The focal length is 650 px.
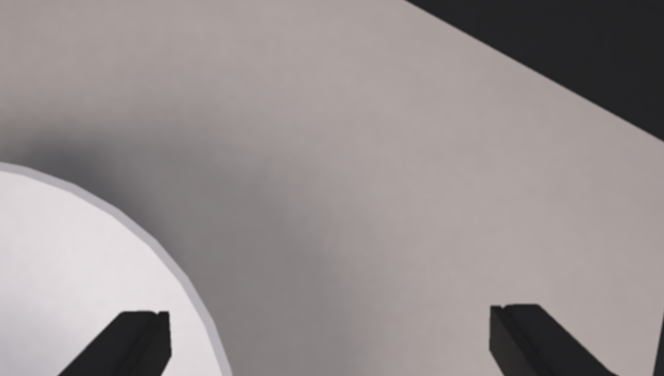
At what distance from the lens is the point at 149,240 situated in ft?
0.66

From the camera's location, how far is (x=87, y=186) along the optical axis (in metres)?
0.24

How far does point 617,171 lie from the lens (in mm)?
305

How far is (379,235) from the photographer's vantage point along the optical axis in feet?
0.85

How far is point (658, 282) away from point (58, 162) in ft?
0.83

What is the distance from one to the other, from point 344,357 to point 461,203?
0.08 m

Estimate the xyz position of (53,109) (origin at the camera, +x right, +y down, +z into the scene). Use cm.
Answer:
(-10.8, -3.0, 24.8)

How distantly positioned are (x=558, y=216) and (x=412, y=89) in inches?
3.37

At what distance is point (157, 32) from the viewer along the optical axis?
0.27m

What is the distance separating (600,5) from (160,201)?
258 mm

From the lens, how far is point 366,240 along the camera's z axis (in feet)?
0.85

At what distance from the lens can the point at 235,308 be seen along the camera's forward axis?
0.769ft

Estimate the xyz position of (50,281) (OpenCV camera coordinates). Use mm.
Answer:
(-92, 30, 211)

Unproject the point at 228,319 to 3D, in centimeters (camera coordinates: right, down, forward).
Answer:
(-3.7, 4.7, 23.2)

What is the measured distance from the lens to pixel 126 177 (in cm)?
24.4

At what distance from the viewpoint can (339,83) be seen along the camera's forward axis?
286mm
